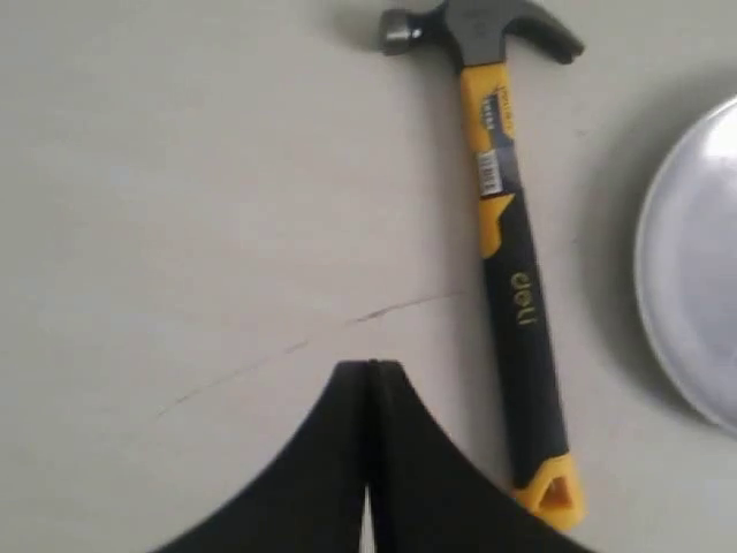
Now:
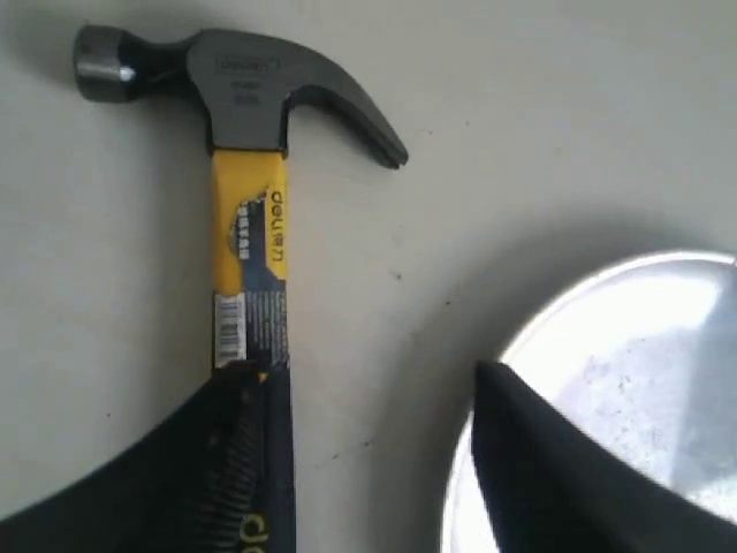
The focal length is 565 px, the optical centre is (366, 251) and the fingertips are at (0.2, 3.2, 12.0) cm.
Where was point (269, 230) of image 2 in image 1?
[502, 110]
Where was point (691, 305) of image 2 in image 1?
out of view
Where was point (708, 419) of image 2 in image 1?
out of view
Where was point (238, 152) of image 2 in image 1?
[478, 67]
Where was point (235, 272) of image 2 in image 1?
[486, 138]
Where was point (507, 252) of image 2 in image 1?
[654, 104]
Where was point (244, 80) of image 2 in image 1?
[479, 22]
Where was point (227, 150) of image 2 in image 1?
[471, 67]
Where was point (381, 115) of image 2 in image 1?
[562, 26]
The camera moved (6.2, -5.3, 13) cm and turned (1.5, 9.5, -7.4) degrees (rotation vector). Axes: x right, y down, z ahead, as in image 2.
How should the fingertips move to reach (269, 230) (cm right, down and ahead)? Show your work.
Same point in image 1: (502, 110)
Lens distortion: small
With the camera's turn undone = (502, 110) rotated by (-1.5, -9.5, 7.4) degrees = (421, 141)
Disparity in x = 421 − 269 = 152 px
Pixels from centre = 421 − 366 = 55 px
Depth = (focal length × move right − pixels from centre × move ahead) ÷ disparity = (565 × 6.2 − 55 × 13) ÷ 152 = (3503 − 715) ÷ 152 = 2788 ÷ 152 = 18.3 cm
Right of the camera = (x − centre x) × depth ÷ focal length = (269 − 366) × 18.3 ÷ 565 = -3.1 cm
Down from the camera = (y − centre y) × depth ÷ focal length = (230 − 251) × 18.3 ÷ 565 = -0.7 cm
Offset = (right, down, depth) − fingertips = (-3.1, -0.7, 18.3) − (0.2, 3.2, 12.0) = (-3.3, -3.9, 6.3) cm
Between the fingers? no
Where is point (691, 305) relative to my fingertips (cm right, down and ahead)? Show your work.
Same point in image 1: out of view, so can't triangulate
Estimated depth ≈ 22.1 cm
Right of the camera ≈ 12.5 cm
Down from the camera ≈ 2.1 cm
Offset = (right, down, depth) − fingertips = (12.5, 2.1, 22.1) − (0.2, 3.2, 12.0) = (12.3, -1.1, 10.1) cm
Between the fingers? no
